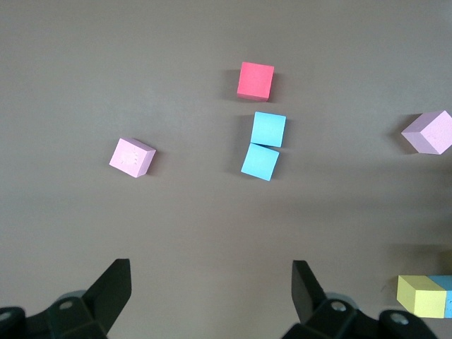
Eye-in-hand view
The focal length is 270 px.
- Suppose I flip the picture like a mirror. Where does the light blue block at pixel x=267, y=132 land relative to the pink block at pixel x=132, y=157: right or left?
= left
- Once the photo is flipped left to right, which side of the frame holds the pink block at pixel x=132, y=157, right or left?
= right
